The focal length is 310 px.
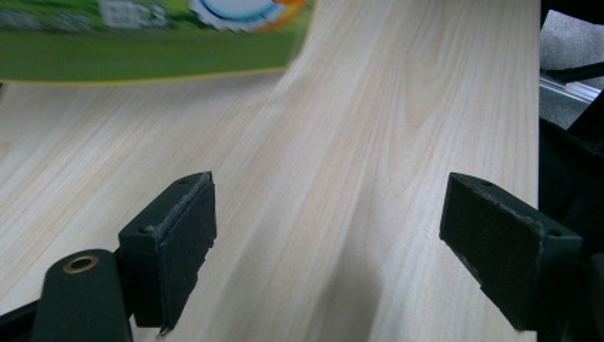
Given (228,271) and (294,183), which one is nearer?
(228,271)

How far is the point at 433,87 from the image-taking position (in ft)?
0.606

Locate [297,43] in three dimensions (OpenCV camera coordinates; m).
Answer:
(-0.002, -0.064, 0.155)

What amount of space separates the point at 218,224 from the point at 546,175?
0.813 feet

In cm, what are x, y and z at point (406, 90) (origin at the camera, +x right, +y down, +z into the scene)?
(6.2, -4.7, 18.1)

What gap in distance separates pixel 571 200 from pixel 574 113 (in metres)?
1.087

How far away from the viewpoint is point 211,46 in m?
0.138

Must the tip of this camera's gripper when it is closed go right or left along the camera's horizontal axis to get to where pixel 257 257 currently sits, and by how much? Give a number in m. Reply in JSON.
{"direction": "left", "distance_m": 0.028}

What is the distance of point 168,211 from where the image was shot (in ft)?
0.231

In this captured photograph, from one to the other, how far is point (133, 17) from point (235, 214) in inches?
3.47

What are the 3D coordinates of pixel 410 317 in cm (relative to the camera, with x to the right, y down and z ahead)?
(4.4, 5.8, 12.2)

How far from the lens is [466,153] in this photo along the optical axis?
164 mm

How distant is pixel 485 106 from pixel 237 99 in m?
0.144

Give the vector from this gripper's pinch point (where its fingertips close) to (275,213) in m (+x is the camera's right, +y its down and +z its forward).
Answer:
(-0.022, 0.012, 0.024)

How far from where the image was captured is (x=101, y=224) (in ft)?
0.410

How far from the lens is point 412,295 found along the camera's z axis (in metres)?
0.126

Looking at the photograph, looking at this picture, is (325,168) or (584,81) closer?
(325,168)

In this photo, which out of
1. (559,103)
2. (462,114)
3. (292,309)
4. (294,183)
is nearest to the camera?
(292,309)

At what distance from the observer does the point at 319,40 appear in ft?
0.633

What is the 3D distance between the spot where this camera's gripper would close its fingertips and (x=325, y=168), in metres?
0.038

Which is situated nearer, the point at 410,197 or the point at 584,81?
the point at 410,197

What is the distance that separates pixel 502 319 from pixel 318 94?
13.4 cm

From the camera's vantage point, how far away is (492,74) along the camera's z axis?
0.643 ft

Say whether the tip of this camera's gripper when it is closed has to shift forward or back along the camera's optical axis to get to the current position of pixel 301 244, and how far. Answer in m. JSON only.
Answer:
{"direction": "forward", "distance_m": 0.018}

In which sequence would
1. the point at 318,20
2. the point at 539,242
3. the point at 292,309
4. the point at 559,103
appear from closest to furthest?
the point at 539,242, the point at 292,309, the point at 318,20, the point at 559,103

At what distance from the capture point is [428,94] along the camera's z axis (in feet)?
0.594

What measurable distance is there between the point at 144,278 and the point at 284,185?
8.4 centimetres
